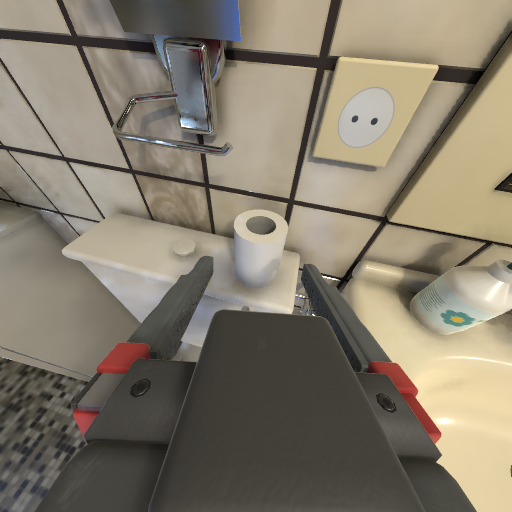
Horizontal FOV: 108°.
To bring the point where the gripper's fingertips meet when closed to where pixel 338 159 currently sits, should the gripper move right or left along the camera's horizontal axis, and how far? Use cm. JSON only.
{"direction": "right", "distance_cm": 9.7}

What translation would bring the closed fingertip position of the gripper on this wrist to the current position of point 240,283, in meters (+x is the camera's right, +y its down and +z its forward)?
(-0.027, 0.032, 0.124)

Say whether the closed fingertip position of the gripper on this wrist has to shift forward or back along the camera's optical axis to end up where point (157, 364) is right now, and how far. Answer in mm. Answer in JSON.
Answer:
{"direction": "back", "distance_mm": 112}

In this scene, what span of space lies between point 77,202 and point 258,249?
468 mm

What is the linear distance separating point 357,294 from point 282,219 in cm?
18.7

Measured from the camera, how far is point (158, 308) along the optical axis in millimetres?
94

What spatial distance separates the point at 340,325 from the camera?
94mm

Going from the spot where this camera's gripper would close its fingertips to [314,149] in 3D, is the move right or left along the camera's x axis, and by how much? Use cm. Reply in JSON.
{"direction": "right", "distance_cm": 6.8}

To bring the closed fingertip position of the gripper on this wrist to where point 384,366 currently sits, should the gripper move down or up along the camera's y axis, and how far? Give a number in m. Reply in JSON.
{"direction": "down", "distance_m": 0.032}

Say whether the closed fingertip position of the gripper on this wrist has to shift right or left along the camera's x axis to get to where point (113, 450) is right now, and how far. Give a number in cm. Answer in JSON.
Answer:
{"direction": "left", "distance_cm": 3.1}

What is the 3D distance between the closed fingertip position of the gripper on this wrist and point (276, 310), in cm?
12.7

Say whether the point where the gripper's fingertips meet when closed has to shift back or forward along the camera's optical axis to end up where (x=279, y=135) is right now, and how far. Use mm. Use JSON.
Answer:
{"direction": "forward", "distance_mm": 59}

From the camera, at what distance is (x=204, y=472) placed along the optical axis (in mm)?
22

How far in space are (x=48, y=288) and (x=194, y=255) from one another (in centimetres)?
56.7

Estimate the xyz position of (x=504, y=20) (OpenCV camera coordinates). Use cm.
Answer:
(18.7, -17.7, 13.9)

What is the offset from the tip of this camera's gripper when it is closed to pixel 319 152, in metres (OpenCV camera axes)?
(0.074, -0.135, 0.051)

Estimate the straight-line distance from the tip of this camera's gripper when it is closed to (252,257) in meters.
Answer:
0.070

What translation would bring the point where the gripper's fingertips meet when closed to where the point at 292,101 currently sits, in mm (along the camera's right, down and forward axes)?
(38, -181, 34)

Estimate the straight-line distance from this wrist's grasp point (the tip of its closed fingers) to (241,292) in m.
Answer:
0.124

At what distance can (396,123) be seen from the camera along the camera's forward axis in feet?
0.606
